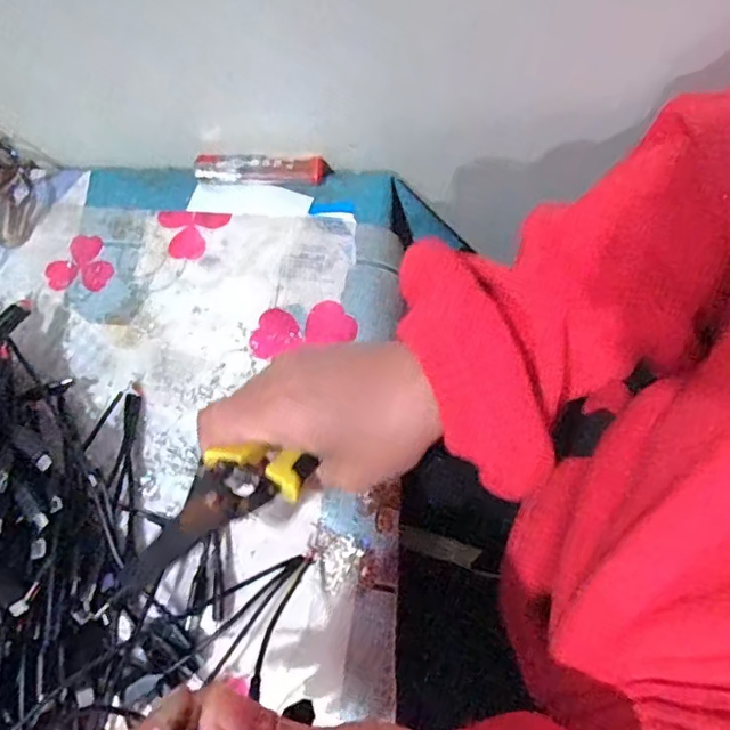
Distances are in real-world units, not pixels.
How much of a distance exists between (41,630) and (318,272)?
247mm

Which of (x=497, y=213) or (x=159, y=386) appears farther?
(x=497, y=213)

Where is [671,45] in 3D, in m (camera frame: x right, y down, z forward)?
(0.165, -0.172, 0.344)

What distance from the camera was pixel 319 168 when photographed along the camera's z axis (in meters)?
0.420

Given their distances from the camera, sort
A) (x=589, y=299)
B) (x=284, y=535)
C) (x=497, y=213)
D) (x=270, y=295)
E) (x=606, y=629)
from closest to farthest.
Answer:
(x=606, y=629), (x=589, y=299), (x=284, y=535), (x=270, y=295), (x=497, y=213)

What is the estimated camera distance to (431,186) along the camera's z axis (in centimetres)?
44.8

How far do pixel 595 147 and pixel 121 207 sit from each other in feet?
1.023

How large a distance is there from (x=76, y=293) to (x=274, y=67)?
0.193 m

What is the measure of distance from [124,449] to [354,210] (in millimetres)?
204

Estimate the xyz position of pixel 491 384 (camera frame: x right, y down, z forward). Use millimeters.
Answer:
(54, 9, 273)

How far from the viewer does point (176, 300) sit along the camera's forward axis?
0.399 metres

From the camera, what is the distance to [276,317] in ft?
1.296

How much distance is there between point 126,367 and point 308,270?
0.126 metres

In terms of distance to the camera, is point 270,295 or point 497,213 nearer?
point 270,295

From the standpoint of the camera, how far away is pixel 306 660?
334mm

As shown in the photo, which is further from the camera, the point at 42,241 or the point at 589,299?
the point at 42,241

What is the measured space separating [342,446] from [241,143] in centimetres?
24.6

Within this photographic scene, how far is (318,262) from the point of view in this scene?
404mm

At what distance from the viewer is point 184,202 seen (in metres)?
0.421

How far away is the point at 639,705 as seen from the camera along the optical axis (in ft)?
0.890

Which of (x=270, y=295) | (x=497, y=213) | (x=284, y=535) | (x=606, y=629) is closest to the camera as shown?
(x=606, y=629)

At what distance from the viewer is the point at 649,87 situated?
0.369 meters

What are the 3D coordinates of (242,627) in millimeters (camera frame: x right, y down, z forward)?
(-64, 138, 335)
